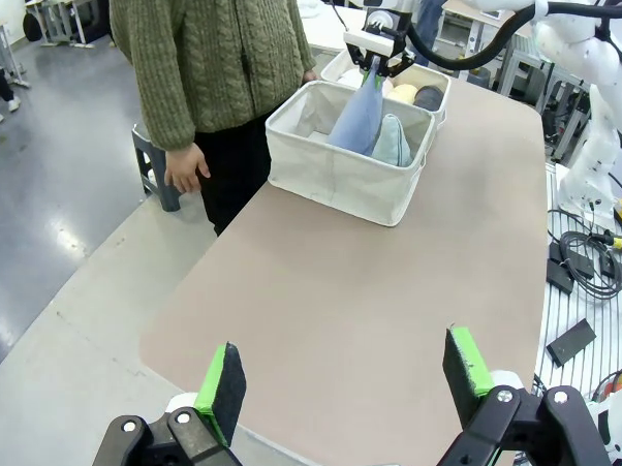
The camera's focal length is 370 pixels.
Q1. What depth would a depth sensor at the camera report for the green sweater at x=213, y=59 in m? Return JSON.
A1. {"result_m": 0.73}

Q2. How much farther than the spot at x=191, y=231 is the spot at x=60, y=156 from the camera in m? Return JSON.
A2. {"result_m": 0.38}

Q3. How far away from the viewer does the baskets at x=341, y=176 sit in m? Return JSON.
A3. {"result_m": 0.65}

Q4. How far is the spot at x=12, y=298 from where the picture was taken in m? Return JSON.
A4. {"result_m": 1.47}

